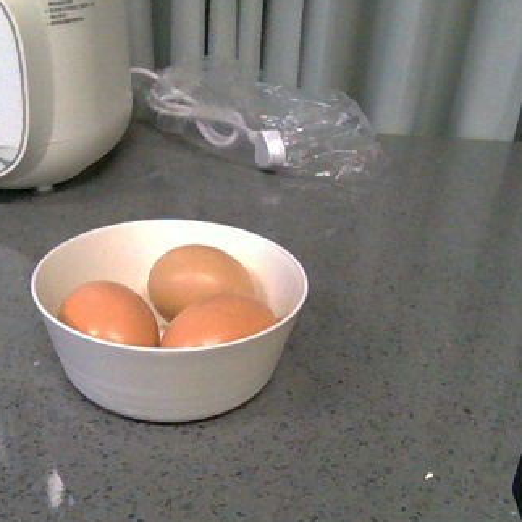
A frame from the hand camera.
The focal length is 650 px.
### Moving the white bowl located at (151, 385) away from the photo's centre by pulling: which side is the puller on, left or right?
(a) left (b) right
(a)

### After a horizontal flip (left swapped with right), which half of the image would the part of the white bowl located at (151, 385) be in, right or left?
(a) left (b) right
(b)

